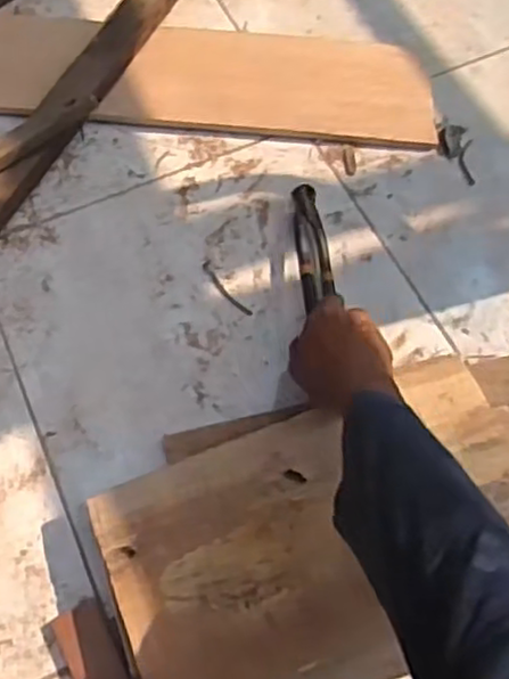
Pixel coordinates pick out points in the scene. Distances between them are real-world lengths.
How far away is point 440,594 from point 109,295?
17.80 inches

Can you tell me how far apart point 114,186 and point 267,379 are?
10.65 inches

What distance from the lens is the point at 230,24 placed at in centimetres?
94.1

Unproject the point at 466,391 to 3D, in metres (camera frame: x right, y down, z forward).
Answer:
(0.182, 0.041, 0.713)

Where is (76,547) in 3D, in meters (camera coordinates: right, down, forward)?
(-0.155, 0.176, 0.692)

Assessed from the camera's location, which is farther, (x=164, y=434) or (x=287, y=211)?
(x=287, y=211)

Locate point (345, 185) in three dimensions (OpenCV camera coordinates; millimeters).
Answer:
(101, -172, 858)

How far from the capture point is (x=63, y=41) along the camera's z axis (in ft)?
2.94

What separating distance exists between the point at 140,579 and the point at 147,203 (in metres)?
0.39

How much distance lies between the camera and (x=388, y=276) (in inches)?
32.51

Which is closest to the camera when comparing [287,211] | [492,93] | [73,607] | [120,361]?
[73,607]

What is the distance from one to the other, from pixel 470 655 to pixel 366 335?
0.33 m

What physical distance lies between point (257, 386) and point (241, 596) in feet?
0.65

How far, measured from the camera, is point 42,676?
65.6cm

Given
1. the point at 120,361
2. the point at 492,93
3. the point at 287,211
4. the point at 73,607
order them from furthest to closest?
the point at 492,93, the point at 287,211, the point at 120,361, the point at 73,607

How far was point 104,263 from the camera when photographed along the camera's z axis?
789 mm

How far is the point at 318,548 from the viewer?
647mm

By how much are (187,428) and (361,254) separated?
26.4 centimetres

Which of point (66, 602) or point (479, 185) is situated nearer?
point (66, 602)

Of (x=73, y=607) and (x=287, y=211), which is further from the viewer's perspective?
(x=287, y=211)

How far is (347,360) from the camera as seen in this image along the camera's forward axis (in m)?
0.67

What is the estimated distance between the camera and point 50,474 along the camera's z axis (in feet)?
2.33

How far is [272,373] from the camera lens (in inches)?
30.42
